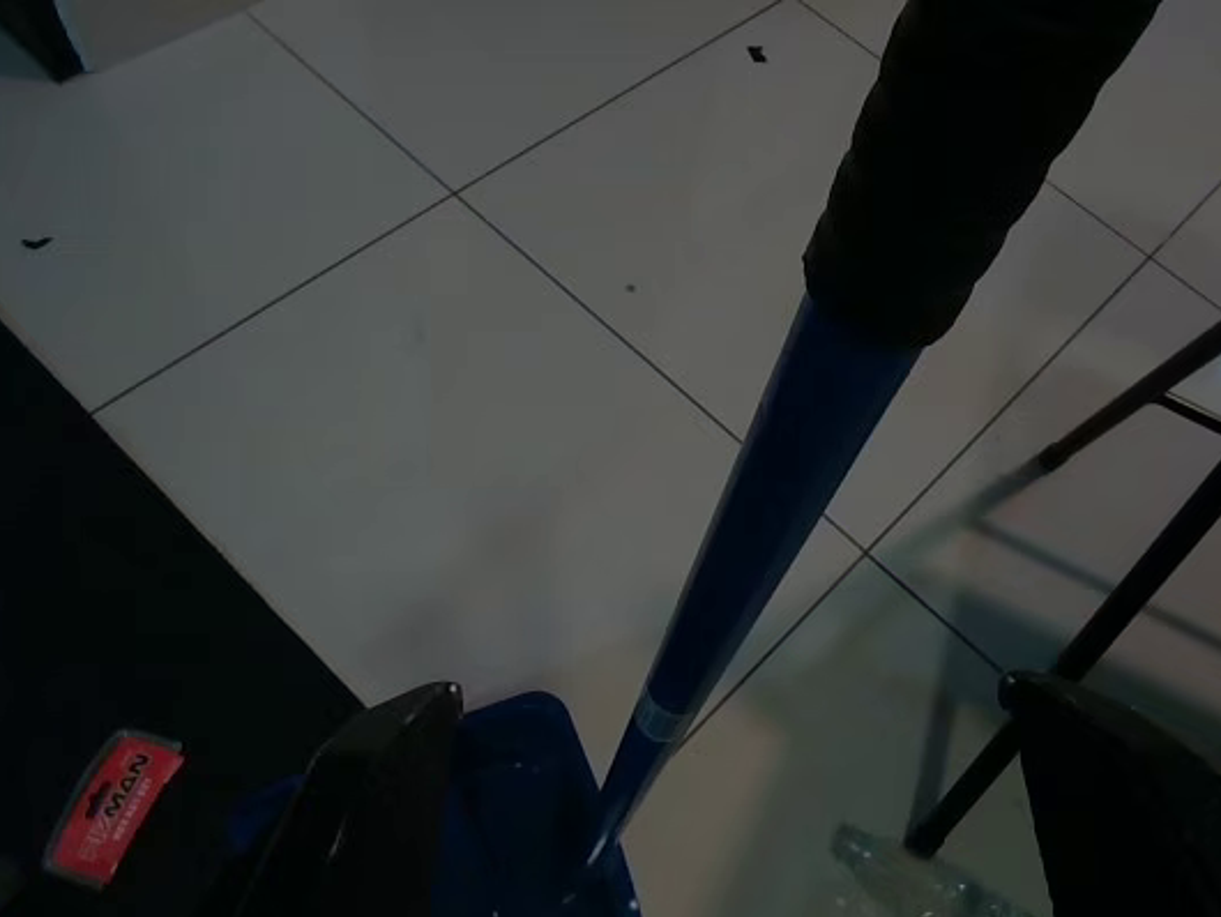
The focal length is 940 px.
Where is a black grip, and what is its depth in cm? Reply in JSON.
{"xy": [987, 86], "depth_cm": 5.4}
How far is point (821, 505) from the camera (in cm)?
9.2
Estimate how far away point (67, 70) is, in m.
0.438
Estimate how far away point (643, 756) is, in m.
0.163
